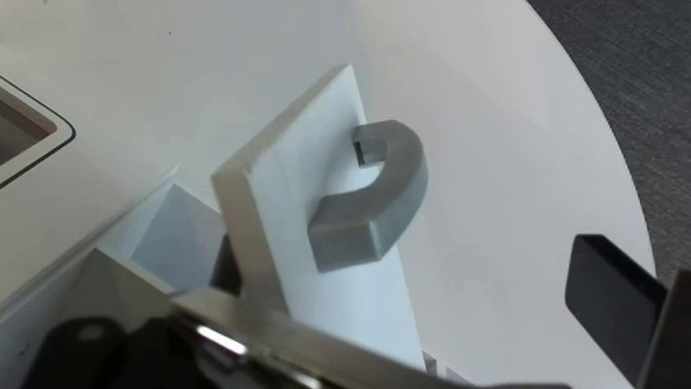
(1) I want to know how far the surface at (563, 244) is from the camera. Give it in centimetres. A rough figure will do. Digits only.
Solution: 49
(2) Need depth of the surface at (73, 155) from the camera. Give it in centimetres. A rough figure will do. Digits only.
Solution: 37
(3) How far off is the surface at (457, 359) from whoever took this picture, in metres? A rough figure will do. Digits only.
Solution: 0.53
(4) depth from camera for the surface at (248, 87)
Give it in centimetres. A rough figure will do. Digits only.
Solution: 47
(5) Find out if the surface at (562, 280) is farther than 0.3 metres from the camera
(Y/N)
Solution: Y
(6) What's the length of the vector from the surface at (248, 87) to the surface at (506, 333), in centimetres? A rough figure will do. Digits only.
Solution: 30
